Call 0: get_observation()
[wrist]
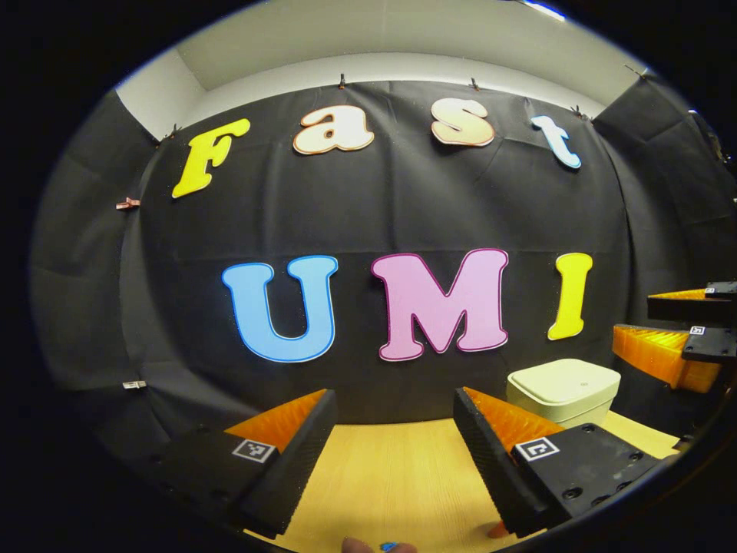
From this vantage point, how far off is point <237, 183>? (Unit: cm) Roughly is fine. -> 59
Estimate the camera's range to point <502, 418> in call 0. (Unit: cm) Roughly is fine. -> 9
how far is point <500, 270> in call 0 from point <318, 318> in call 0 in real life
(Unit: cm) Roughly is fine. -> 48
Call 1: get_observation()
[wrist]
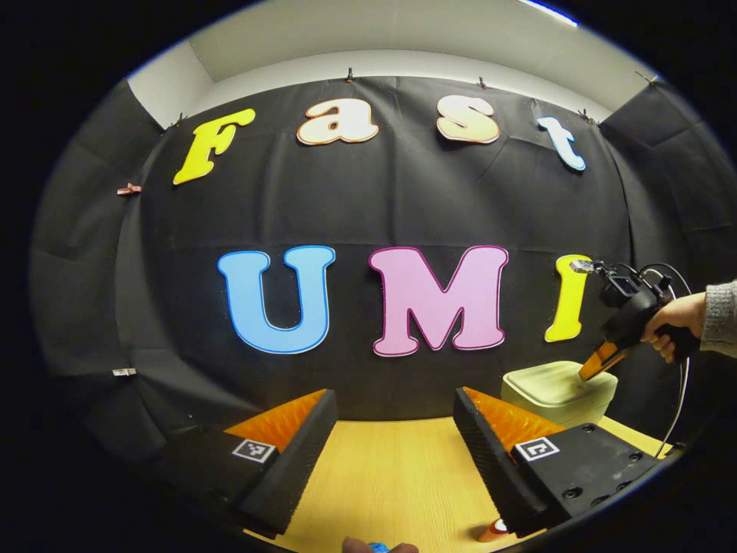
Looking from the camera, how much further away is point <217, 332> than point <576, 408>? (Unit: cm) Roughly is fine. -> 35
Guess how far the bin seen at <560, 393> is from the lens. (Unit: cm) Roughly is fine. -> 27
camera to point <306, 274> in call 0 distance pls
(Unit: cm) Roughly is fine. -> 58
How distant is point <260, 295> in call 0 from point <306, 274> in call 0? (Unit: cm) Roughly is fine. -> 14
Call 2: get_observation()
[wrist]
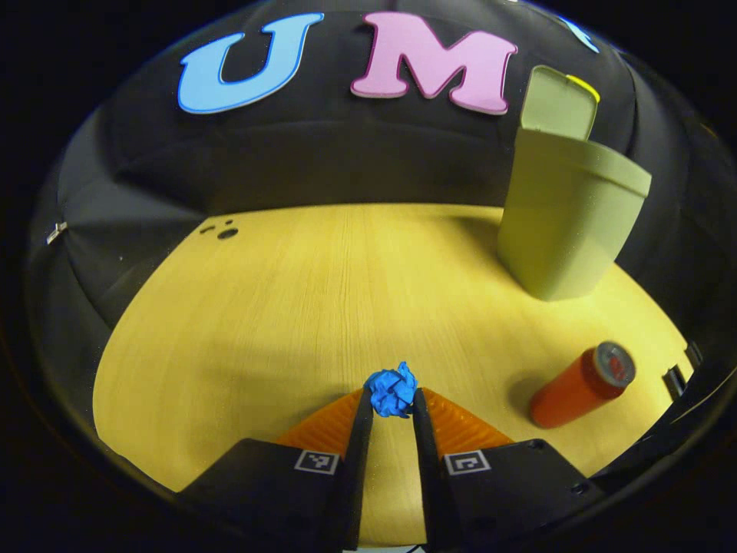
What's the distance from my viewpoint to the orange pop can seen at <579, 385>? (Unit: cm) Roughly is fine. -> 12
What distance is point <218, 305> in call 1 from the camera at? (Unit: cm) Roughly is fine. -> 57
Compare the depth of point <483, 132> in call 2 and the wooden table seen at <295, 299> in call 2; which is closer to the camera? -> wooden table seen at <295, 299> in call 2
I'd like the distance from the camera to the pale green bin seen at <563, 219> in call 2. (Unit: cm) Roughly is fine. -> 25
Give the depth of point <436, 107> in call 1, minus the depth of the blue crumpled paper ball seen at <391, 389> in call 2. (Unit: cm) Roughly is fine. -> 42
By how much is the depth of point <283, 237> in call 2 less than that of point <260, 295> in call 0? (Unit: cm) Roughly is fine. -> 11
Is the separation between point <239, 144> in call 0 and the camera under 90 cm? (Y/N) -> Y
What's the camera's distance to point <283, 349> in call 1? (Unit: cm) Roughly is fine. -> 58
